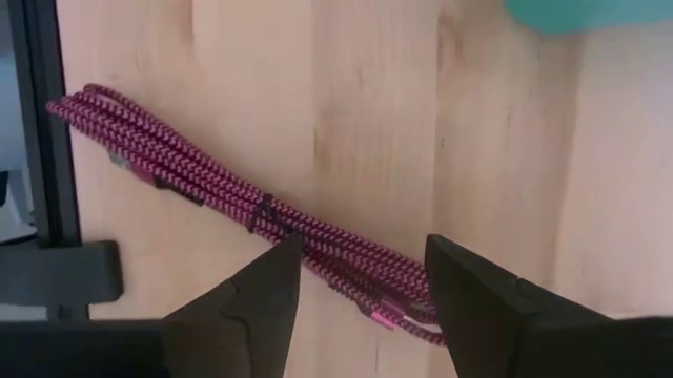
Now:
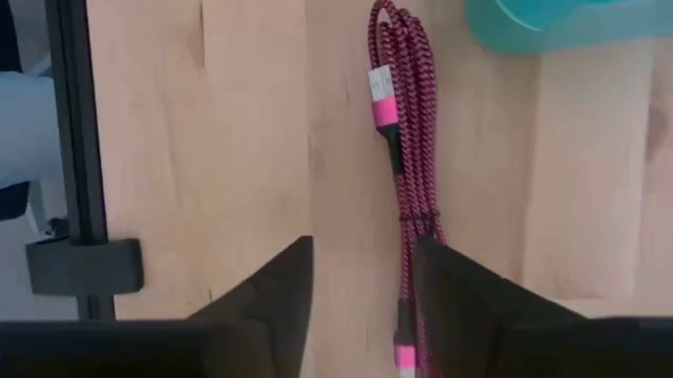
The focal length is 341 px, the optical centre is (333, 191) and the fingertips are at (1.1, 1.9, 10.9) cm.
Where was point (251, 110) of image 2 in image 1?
[248, 95]
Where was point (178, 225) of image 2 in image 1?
[161, 225]
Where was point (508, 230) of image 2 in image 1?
[539, 235]
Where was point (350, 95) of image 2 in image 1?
[363, 74]
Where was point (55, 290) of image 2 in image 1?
[21, 298]
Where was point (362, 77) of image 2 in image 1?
[376, 55]
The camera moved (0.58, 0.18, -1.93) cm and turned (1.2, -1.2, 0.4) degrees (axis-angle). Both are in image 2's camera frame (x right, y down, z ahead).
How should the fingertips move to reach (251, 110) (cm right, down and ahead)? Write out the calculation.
Same point in image 1: (248, 95)
Lens distortion: small
With the camera's turn undone = (248, 95) rotated by (-1.2, 1.2, -0.4) degrees = (255, 104)
Parallax in y = 104 - 110 = -6 px, too small to triangulate
Depth by eye ~ 15.5 cm
Right of the camera = (x - centre x) * depth / focal length = (251 - 333) * 15.5 / 341 = -3.7 cm
Down from the camera = (y - centre y) * depth / focal length = (110 - 191) * 15.5 / 341 = -3.7 cm
Offset = (right, down, depth) - fingertips = (-3.7, -3.7, 15.5) - (1.1, 1.9, 10.9) = (-4.8, -5.6, 4.6) cm
Between the fingers? no
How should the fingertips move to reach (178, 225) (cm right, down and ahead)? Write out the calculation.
Same point in image 1: (161, 225)
Lens distortion: small
With the camera's turn undone = (161, 225) rotated by (-1.2, 1.2, -0.4) degrees = (170, 233)
Parallax in x = 170 - 178 = -8 px, too small to triangulate
Depth by eye ~ 16.6 cm
Right of the camera = (x - centre x) * depth / focal length = (178 - 333) * 16.6 / 341 = -7.5 cm
Down from the camera = (y - centre y) * depth / focal length = (225 - 191) * 16.6 / 341 = 1.7 cm
Offset = (right, down, depth) - fingertips = (-7.5, 1.7, 16.6) - (1.1, 1.9, 10.9) = (-8.6, -0.2, 5.7) cm
Between the fingers? no
